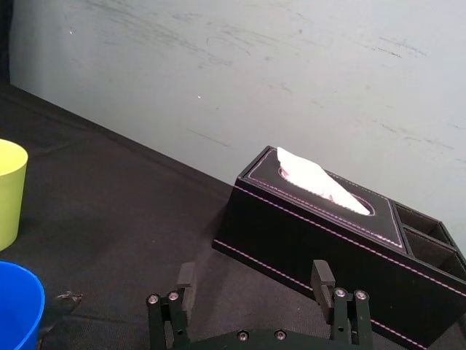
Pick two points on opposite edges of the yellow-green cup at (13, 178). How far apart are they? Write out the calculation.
Real size ≈ 8.6 cm
Endpoints: (13, 143), (13, 241)
Size in pixels = 241 - 143 = 98 px
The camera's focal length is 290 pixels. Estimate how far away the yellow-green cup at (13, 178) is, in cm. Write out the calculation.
Depth = focal length × real size / size in pixels = 290 × 8.6 / 98 = 25.4 cm
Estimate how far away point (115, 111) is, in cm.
79.6
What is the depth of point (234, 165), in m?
0.729
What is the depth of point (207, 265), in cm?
30.2
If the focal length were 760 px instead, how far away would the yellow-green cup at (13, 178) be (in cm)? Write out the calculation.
Depth = focal length × real size / size in pixels = 760 × 8.6 / 98 = 66.7 cm
